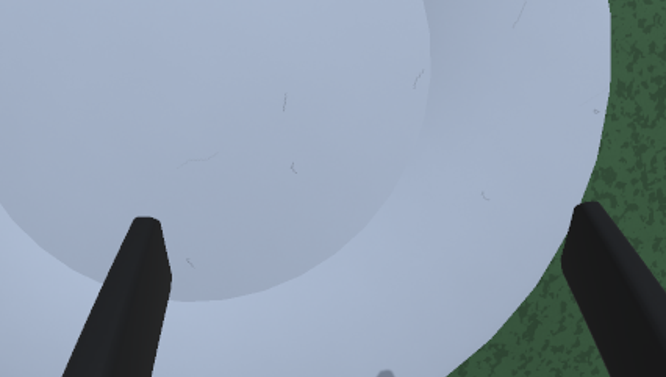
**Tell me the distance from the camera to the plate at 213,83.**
Approximately 0.154 m.

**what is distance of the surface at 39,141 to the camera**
About 0.153 m.

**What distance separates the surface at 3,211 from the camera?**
That's 0.158 m.

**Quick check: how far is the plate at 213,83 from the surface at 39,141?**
Looks like 0.051 m.

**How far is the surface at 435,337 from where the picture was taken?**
Depth: 0.171 m.

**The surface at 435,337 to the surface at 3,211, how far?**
About 0.129 m.

